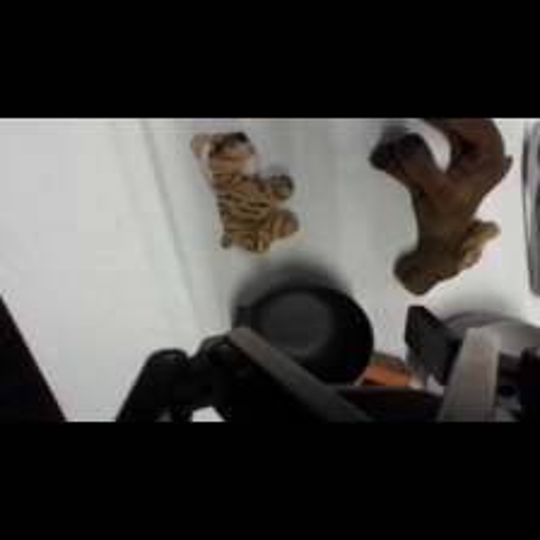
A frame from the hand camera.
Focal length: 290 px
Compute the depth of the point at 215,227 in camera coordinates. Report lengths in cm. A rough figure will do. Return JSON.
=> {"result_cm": 37}
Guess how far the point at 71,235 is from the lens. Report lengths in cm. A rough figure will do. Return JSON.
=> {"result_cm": 37}
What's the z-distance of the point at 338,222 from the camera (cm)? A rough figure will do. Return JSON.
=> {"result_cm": 37}
